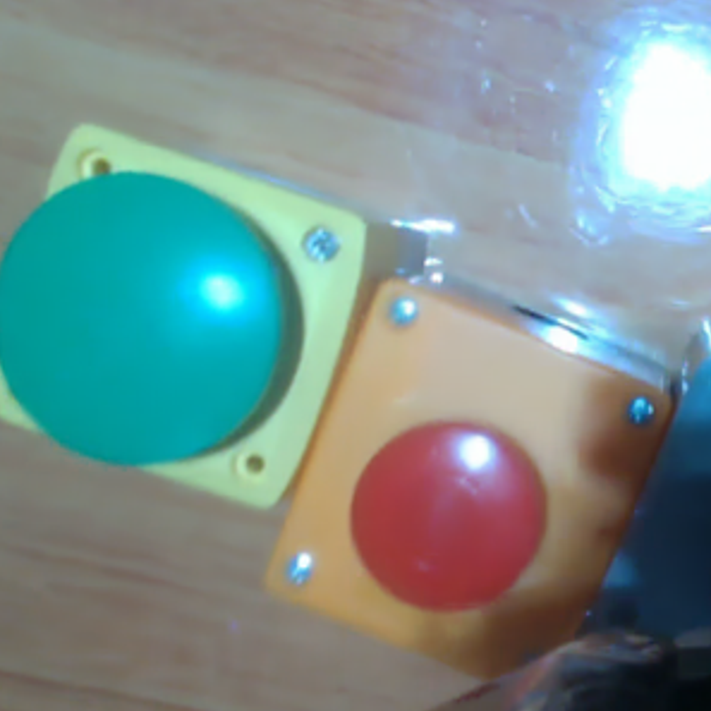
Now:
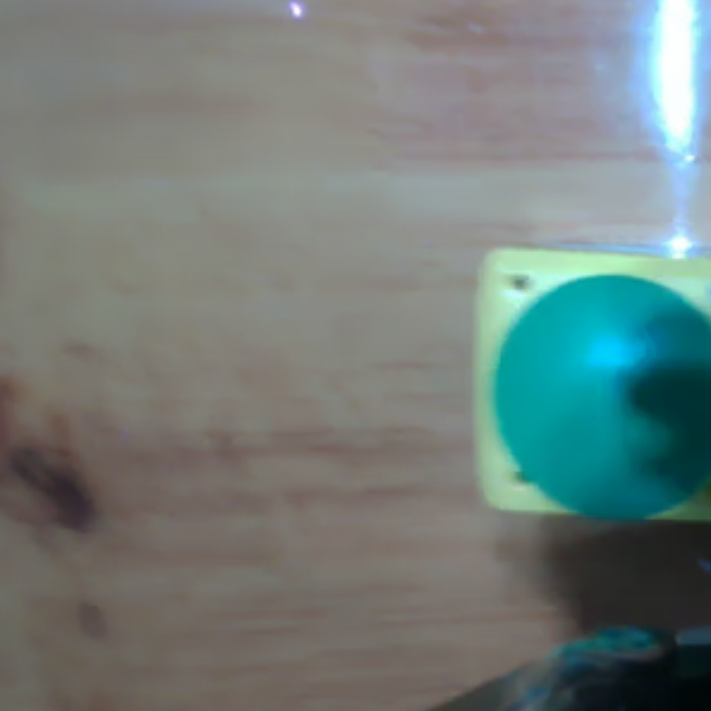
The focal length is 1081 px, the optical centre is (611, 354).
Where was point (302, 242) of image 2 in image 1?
out of view
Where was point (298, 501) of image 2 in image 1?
out of view
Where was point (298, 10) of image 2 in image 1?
out of view
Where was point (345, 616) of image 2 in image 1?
out of view
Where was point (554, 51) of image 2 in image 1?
out of view
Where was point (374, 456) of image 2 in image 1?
out of view
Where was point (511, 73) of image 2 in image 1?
out of view
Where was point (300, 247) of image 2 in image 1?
out of view
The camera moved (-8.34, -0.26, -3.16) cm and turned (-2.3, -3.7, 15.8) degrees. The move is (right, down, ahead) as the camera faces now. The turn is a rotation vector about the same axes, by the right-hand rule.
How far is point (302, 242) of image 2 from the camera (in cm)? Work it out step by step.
Same point in image 1: out of view, so can't triangulate
Depth by eye ≈ 35.0 cm
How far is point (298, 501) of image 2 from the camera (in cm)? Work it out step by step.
Same point in image 1: out of view, so can't triangulate
Depth by eye ≈ 36.5 cm
